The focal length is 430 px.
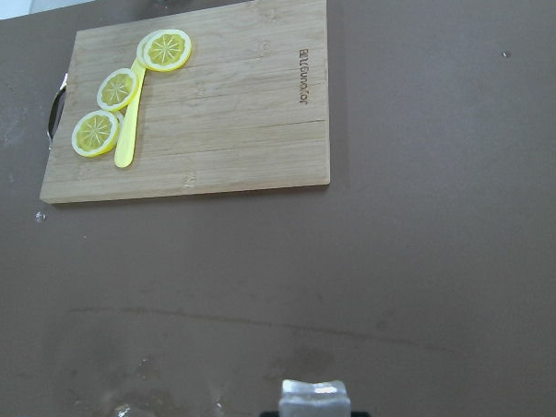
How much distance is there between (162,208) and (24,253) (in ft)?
0.567

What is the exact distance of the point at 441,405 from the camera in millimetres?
336

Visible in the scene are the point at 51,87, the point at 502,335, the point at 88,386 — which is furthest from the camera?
the point at 51,87

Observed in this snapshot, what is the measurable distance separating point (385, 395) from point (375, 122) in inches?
9.98

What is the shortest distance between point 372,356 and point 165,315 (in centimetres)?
19.8

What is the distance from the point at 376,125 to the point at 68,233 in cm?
35.6

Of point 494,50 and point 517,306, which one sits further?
point 494,50

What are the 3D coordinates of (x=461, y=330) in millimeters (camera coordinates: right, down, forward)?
(150, 100, 350)

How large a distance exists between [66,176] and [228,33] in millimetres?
248

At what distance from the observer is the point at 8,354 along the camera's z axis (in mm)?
445

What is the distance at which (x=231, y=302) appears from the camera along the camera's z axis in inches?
15.97

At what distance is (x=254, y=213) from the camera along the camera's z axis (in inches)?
16.95

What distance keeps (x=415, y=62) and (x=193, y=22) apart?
0.267m

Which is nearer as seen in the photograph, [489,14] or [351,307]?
[351,307]

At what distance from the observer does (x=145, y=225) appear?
1.498 ft

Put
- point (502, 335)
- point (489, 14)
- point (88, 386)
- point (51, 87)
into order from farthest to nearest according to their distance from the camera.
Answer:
point (51, 87)
point (489, 14)
point (88, 386)
point (502, 335)

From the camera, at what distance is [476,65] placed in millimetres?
425

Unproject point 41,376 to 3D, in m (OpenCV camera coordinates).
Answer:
(-0.236, 0.168, 0.428)

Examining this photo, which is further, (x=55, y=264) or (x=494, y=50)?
(x=55, y=264)

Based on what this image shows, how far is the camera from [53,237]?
481 mm

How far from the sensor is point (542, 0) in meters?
0.432

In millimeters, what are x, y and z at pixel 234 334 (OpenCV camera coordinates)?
(-40, 116, 395)

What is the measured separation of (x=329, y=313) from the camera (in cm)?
38.0
